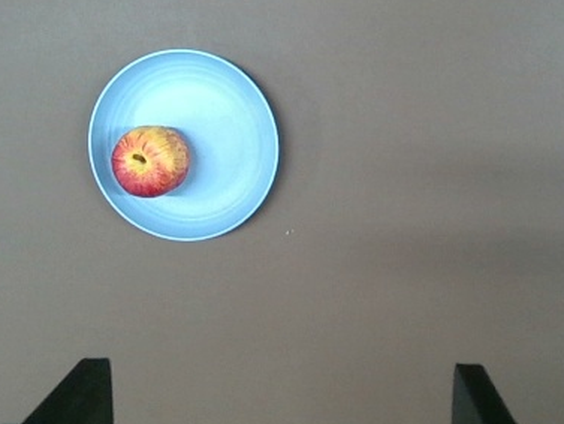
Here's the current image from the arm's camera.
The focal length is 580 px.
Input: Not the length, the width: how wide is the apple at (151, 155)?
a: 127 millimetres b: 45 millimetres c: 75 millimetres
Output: c
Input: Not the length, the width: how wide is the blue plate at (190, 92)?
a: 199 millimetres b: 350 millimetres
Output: a
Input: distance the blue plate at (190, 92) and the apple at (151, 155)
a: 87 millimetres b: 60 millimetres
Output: a
